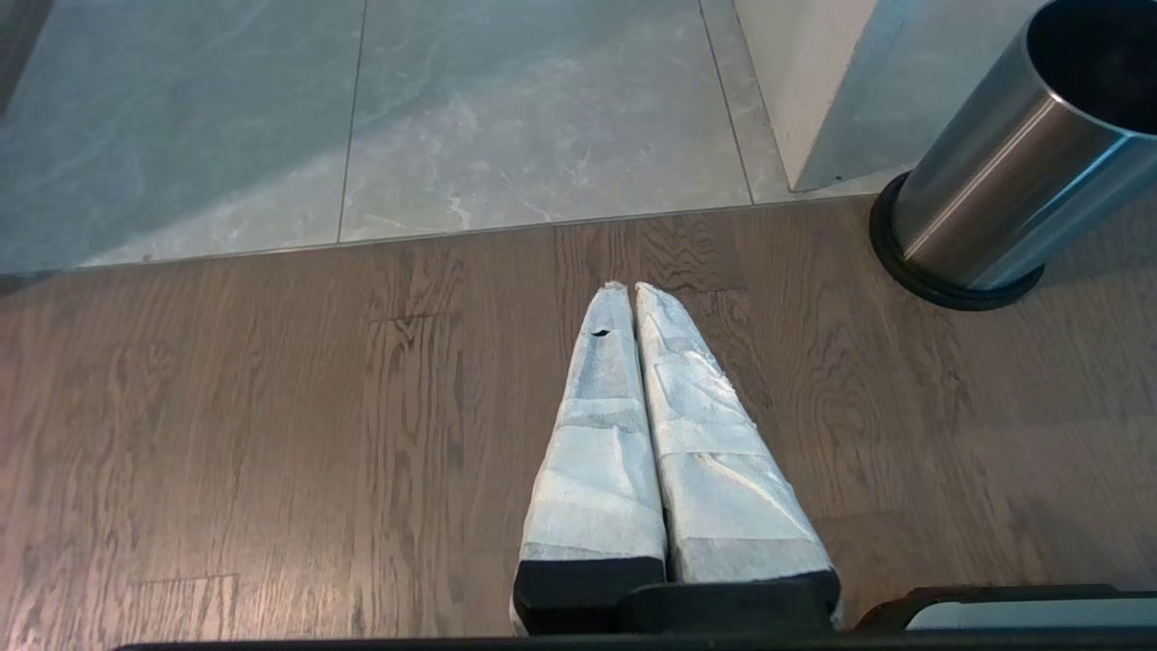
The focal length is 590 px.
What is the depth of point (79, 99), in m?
0.994
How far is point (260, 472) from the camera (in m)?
0.717
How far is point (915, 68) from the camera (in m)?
0.964
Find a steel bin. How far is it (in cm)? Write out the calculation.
Location: (995, 181)
Opposite edges: (970, 93), (1110, 212)
Size in the image = √((1110 − 970)² + (212 − 93)²) = 184 px
Real size ≈ 18.6 cm
Depth = focal length × real size / size in the image = 590 × 18.6 / 184 = 59.6 cm
